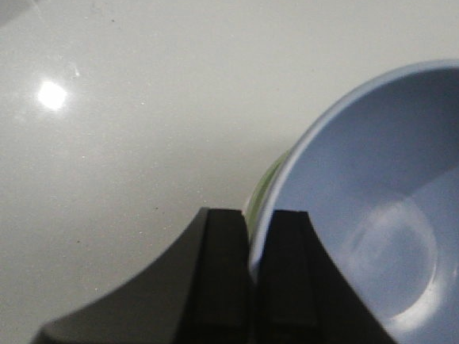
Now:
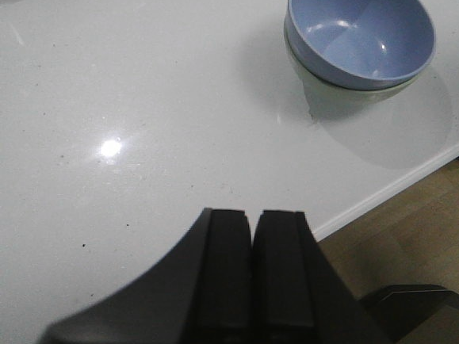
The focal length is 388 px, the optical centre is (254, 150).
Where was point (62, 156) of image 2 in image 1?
out of view
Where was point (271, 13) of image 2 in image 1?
[227, 139]
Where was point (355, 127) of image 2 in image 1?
hidden
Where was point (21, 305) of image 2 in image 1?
out of view
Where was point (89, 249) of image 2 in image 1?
out of view
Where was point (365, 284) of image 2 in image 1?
hidden
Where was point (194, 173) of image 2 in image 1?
out of view
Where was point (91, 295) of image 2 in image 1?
out of view
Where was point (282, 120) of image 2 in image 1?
hidden
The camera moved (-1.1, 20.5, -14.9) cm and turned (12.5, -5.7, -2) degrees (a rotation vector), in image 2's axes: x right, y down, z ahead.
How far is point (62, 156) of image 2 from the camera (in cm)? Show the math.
In image 1: out of view, so can't triangulate
Depth by eye ≈ 35.8 cm
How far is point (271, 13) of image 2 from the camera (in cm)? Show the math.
In image 1: (227, 139)
Lens distortion: small
Corrected for the turn = (227, 139) rotated by (-12.5, 5.7, 2) degrees = (265, 224)
Disparity in y = 224 − 13 = 211 px
Pixels from centre = 224 − 150 = 74 px
Depth = (focal length × move down − pixels from centre × move ahead) ÷ disparity = (388 × 20.5 − 74 × (-14.9)) ÷ 211 = (7954 − (-1102.6)) ÷ 211 = 9056.6 ÷ 211 = 42.9 cm
